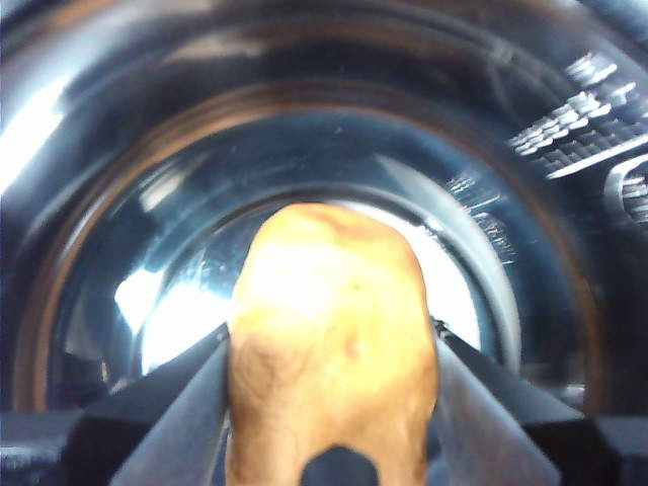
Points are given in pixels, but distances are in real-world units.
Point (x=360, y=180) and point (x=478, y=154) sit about 4.7cm from each other.
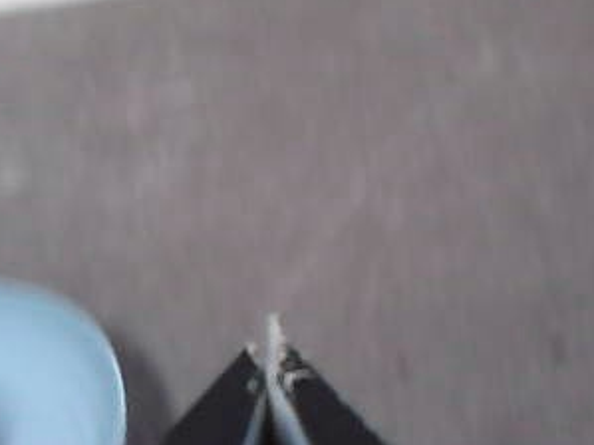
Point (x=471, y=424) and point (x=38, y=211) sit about 25.5cm from each other.
